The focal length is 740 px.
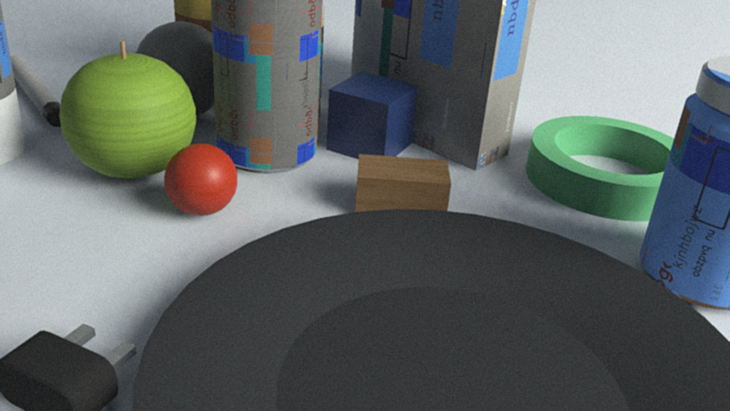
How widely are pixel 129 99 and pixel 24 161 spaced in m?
0.10

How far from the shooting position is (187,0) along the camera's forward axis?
0.54 metres

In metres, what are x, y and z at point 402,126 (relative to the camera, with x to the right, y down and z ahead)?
(0.026, -0.053, 0.500)

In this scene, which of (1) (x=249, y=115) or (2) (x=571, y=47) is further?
(2) (x=571, y=47)

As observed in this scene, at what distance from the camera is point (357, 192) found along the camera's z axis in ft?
1.39

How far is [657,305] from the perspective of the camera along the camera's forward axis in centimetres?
34.9

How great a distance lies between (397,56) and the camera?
0.51m

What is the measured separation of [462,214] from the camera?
0.41 m

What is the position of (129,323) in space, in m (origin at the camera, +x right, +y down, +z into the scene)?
(-0.107, 0.053, 0.336)

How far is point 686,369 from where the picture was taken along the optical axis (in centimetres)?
31.5

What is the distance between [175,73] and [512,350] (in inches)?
9.99

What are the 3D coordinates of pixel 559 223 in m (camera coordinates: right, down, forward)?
(0.116, 0.011, 0.440)

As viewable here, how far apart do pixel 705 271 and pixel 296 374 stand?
0.21 m

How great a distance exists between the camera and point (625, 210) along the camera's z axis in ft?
1.46

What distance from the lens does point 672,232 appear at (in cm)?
37.0

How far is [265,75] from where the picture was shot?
433mm

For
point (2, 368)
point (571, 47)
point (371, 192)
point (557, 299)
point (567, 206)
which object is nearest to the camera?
point (2, 368)

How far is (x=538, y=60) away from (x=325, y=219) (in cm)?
39.3

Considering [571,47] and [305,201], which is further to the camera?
[571,47]

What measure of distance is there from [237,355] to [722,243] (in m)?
0.23

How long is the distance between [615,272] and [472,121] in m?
0.15

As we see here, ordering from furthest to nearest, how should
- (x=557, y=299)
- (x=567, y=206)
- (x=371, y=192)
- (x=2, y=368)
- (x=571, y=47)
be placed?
(x=571, y=47) → (x=567, y=206) → (x=371, y=192) → (x=557, y=299) → (x=2, y=368)
